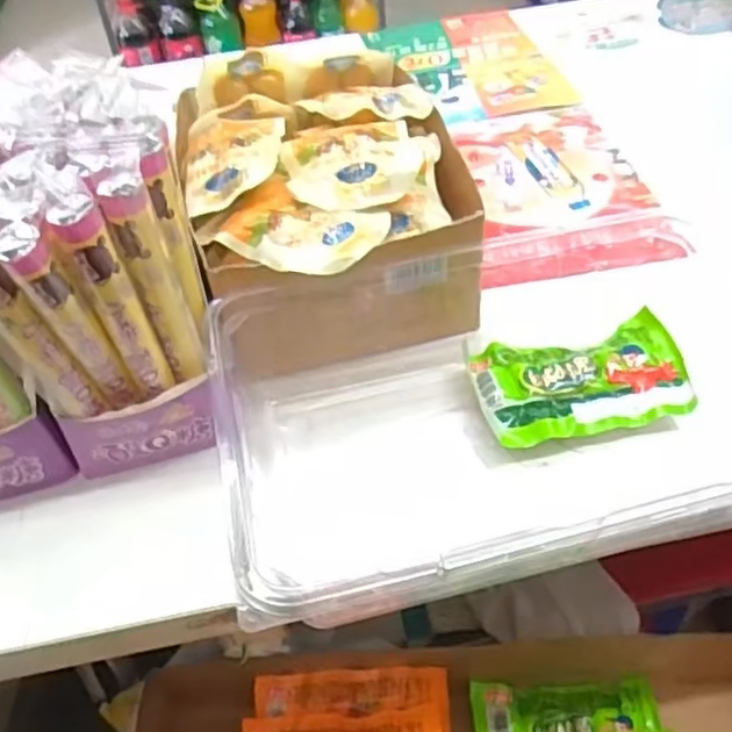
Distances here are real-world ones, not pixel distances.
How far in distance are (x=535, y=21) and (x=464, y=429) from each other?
513 millimetres

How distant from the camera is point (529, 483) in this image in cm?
35.6

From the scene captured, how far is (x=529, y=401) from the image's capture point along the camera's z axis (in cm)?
36.6

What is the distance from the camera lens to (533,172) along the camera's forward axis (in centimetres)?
53.3

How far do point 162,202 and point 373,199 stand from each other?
10.8 cm

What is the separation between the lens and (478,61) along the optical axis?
0.669 meters

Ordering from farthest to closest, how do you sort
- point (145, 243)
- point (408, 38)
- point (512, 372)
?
point (408, 38) → point (512, 372) → point (145, 243)

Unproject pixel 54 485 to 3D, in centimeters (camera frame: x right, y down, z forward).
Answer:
(-15.6, 6.0, 37.2)

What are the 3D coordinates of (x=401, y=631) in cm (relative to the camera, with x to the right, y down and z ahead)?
(3.0, 22.7, 63.3)

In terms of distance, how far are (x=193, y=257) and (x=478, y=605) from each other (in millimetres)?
433

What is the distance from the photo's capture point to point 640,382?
0.371 m

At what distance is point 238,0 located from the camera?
2.010m

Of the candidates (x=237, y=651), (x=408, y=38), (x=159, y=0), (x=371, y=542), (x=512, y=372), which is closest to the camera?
(x=371, y=542)

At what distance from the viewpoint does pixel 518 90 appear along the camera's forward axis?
62.1 centimetres

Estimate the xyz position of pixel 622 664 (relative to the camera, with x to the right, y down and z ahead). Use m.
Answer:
(0.166, 0.193, 0.482)

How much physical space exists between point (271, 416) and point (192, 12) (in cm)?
195.7

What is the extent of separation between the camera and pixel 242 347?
1.355 ft

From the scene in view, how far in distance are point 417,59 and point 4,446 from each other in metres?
0.505

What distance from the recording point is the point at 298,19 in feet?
6.843

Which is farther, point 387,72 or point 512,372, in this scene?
point 387,72

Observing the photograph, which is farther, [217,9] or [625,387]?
[217,9]

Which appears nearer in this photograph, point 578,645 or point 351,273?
point 351,273

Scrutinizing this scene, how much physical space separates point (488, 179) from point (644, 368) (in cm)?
21.0
